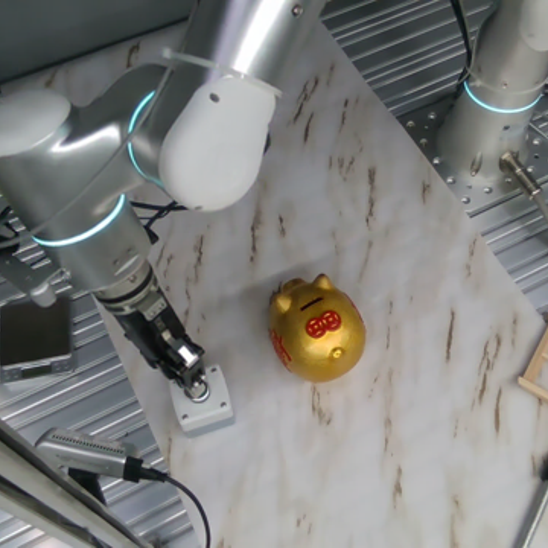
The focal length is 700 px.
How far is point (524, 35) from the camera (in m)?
0.94
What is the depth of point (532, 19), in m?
0.91
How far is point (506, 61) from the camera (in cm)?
99.3
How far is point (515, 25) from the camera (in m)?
0.94
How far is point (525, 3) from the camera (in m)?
0.89
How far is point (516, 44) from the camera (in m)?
0.96
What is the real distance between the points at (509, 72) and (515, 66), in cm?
1.4
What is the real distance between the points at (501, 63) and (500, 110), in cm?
9.1
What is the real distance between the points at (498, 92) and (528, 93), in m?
0.05
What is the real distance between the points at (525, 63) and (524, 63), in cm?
0.2
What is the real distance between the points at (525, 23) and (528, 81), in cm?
11.7
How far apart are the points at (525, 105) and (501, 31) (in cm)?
14.7
